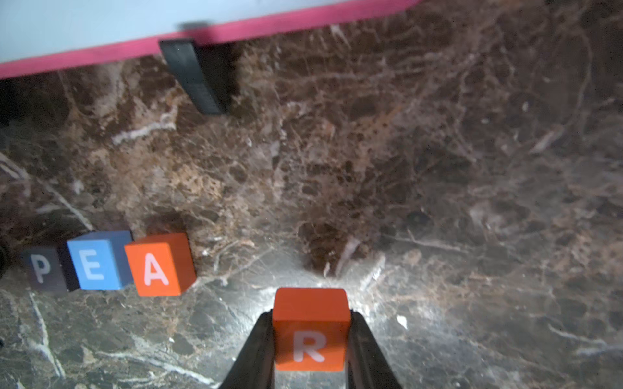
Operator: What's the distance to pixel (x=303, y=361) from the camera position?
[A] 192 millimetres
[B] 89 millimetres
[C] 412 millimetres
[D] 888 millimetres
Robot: [B]
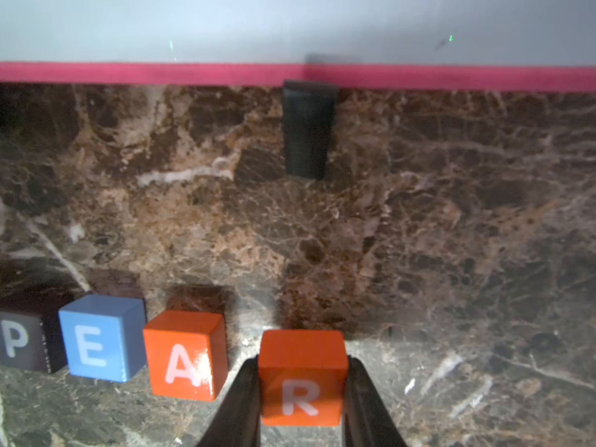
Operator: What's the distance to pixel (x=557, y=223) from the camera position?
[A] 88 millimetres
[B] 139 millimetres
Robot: [A]
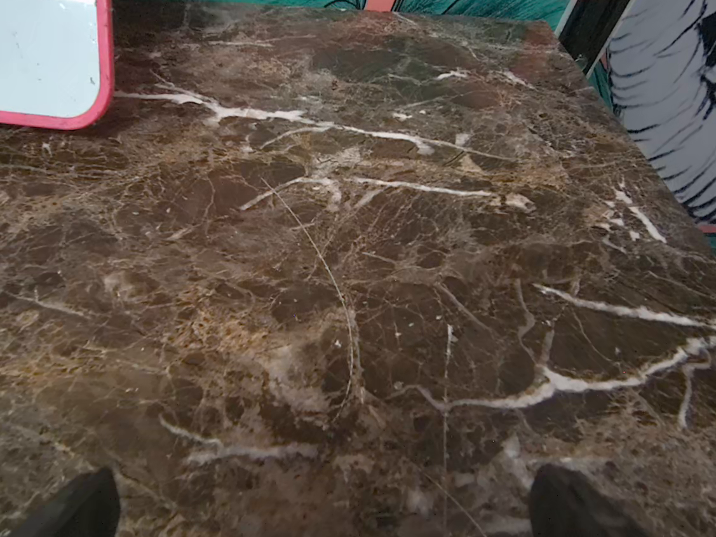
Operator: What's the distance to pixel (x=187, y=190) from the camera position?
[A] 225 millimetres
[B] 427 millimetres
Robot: [A]
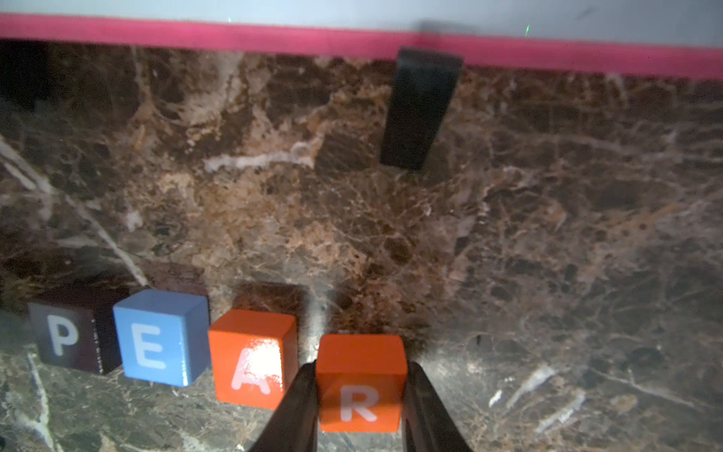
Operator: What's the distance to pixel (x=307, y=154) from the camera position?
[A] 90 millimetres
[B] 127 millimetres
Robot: [A]
